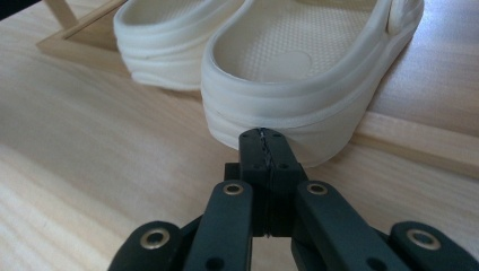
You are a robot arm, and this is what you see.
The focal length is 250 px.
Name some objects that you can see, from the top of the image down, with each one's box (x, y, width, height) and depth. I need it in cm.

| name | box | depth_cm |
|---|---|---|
| white clog shoe | [201, 0, 223, 166] | 17.2 |
| white clog shoe | [113, 0, 130, 90] | 14.7 |
| wooden rack | [37, 0, 442, 178] | 27.6 |

